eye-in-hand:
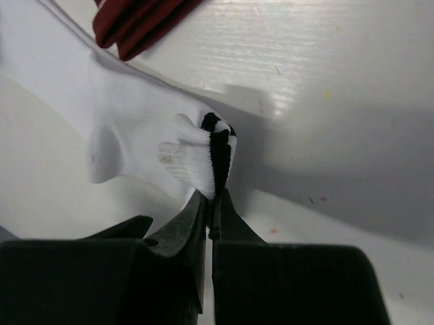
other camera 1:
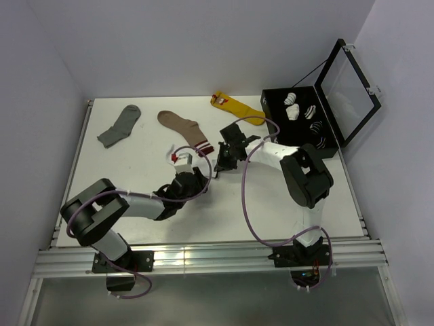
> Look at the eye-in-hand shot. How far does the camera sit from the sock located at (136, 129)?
7.0 in
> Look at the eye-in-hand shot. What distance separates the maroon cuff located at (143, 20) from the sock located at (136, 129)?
2.8 in
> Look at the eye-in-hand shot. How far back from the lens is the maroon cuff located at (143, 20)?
4.9 in
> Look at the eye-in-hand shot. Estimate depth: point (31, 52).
8.1 in
